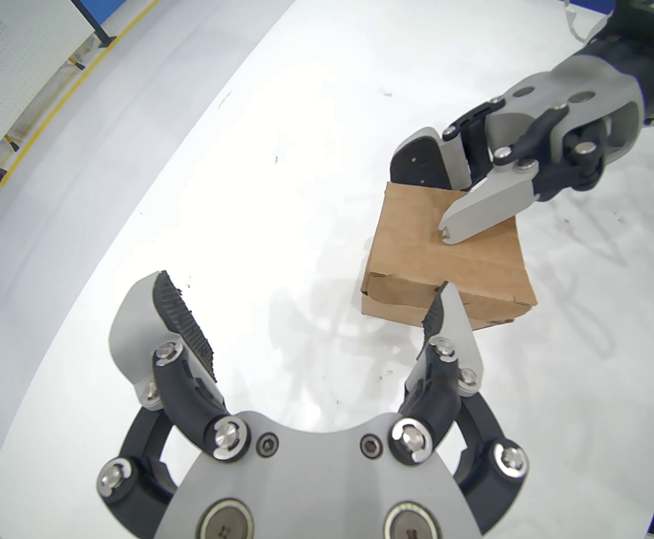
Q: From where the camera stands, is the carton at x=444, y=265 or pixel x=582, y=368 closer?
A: the carton at x=444, y=265
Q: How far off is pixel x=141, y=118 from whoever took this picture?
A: 141.1 centimeters
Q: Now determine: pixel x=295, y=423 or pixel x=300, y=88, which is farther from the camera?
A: pixel x=300, y=88
